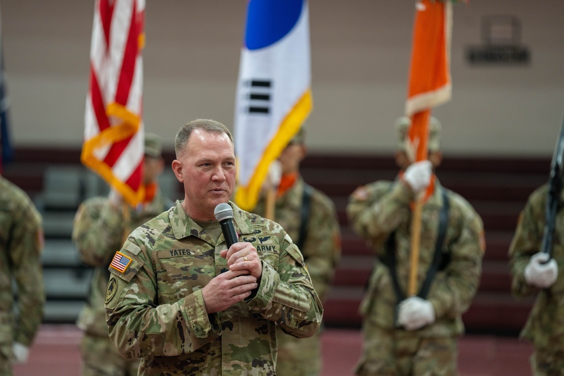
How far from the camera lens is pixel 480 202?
65.2 ft

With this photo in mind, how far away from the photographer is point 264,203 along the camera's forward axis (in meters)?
10.2

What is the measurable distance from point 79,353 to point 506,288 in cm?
520

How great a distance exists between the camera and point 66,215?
19312 mm

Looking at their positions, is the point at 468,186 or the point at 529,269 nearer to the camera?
the point at 529,269

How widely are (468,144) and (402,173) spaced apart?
11.4 metres

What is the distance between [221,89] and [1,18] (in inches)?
119

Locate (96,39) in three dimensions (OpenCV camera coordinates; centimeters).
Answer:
(-112, -90, 975)

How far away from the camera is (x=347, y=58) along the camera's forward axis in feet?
67.7

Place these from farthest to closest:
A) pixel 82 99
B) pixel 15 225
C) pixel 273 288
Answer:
pixel 82 99
pixel 15 225
pixel 273 288

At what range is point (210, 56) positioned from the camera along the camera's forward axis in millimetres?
20641

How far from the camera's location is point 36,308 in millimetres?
8578

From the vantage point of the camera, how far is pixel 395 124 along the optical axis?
20.6 m

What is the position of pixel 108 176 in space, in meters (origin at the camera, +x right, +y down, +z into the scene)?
(-1.02, -0.07, 9.48)

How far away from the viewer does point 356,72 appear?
67.7 feet

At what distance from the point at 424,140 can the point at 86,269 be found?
32.0 feet

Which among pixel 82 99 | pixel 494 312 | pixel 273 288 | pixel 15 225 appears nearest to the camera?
pixel 273 288

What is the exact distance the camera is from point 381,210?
9.09m

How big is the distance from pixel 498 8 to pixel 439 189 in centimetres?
1132

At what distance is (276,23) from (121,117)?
3.48 ft

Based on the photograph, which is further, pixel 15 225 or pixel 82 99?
pixel 82 99

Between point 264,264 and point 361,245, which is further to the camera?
point 361,245

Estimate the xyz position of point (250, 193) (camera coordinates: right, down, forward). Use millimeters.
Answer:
(-175, 32, 9008)
